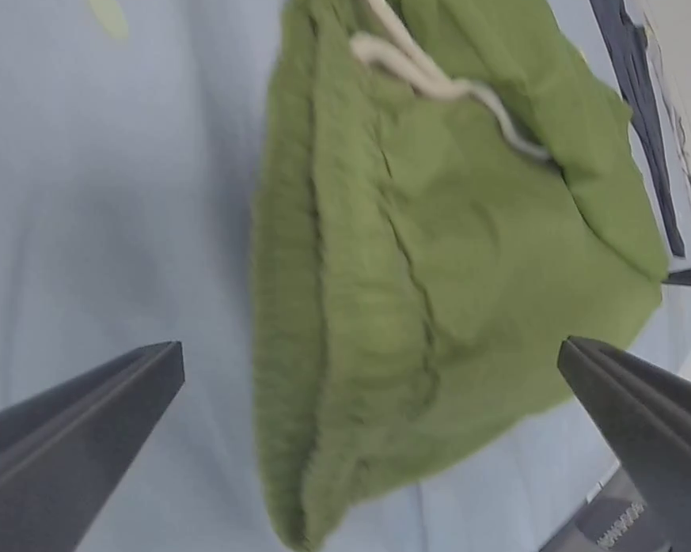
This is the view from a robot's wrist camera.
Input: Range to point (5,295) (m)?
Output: 0.093 meters
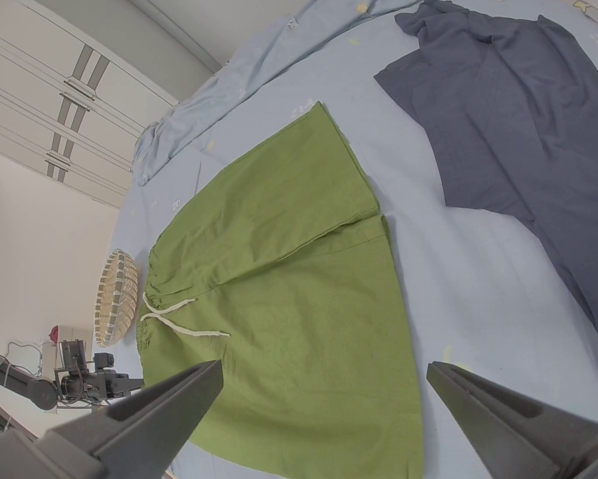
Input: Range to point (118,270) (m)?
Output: 0.484 meters
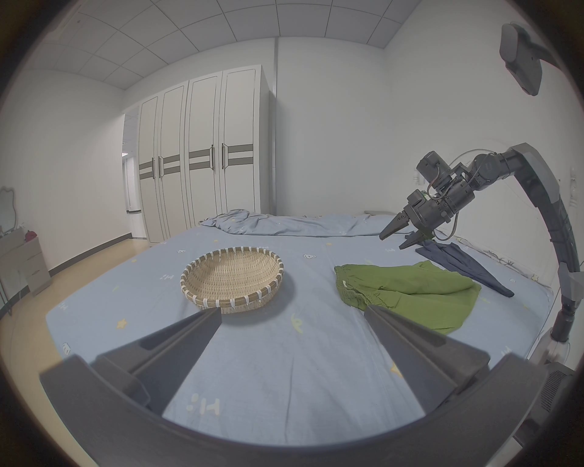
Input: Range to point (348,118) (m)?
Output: 1.580 meters
